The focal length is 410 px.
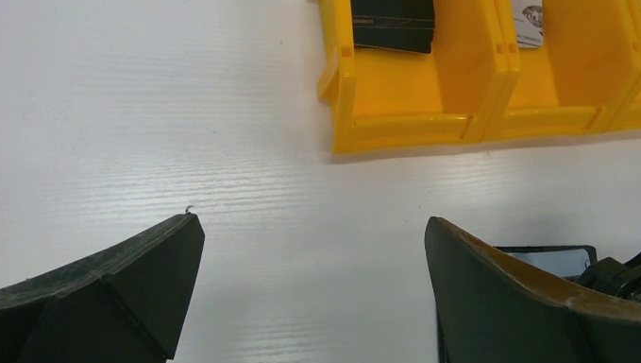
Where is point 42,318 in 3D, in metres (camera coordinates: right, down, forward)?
(-0.046, 0.023, 0.068)

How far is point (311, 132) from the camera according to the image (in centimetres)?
32.3

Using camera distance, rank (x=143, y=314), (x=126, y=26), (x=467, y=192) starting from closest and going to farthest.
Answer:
(x=143, y=314)
(x=126, y=26)
(x=467, y=192)

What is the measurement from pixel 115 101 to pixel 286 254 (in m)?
0.167

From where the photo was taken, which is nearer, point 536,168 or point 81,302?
point 81,302

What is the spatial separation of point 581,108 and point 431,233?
0.878 feet

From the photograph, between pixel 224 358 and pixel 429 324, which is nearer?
pixel 224 358

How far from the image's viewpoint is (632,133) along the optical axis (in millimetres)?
392

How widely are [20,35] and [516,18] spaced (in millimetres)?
407

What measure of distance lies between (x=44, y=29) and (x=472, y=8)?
1.020ft

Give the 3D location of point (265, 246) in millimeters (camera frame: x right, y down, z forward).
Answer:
(-40, 48, 303)

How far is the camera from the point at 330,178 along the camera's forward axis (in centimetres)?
32.2

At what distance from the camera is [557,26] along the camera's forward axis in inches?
14.53

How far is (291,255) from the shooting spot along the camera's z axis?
30.6 centimetres

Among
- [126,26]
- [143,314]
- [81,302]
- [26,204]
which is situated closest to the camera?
[81,302]

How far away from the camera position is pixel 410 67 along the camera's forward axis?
34.8 centimetres

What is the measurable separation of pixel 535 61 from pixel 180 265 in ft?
1.228

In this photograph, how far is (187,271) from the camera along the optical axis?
135mm

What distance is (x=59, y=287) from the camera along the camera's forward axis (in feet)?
0.266

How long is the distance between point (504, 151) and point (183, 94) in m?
0.273

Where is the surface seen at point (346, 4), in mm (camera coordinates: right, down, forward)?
(17, -113, 259)

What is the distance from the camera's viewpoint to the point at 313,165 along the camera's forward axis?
32.0 cm

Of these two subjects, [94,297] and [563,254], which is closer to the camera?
[94,297]
